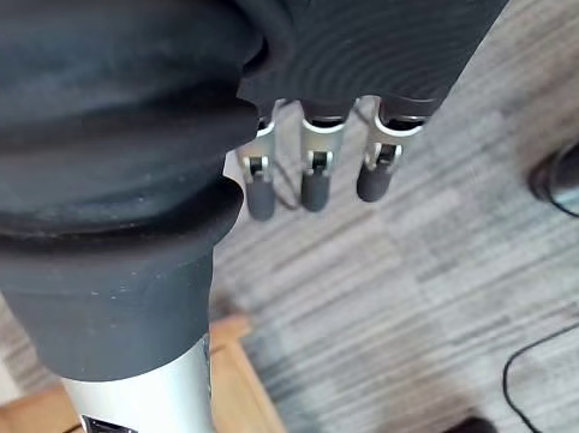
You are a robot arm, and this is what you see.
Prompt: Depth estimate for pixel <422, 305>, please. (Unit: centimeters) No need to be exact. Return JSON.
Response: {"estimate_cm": 56}

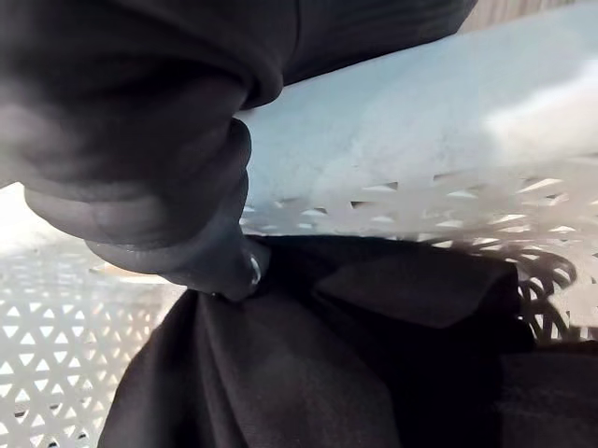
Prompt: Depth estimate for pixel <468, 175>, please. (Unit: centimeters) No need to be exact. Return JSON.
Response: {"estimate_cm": 7}

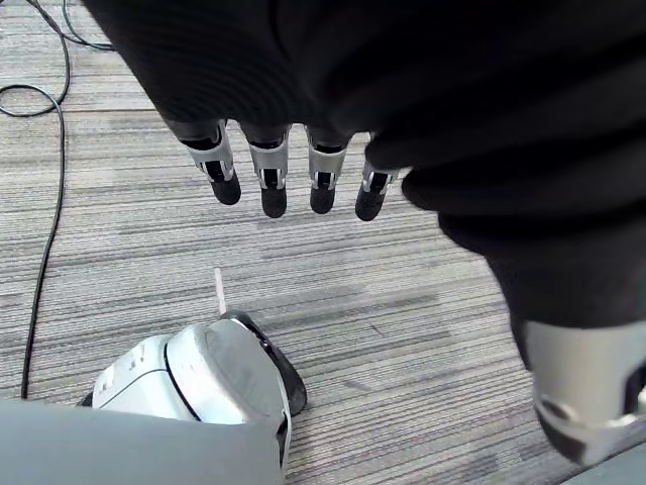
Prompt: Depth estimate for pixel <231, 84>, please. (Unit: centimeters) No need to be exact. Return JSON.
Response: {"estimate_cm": 7}

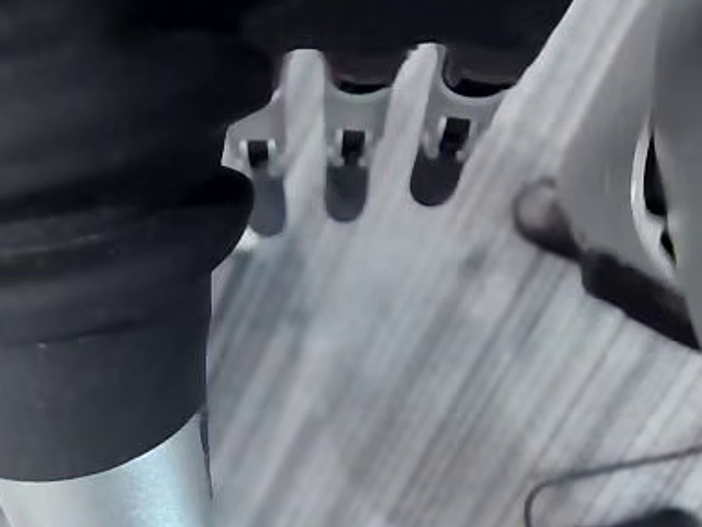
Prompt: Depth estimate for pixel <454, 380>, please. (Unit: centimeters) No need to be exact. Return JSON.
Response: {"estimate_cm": 60}

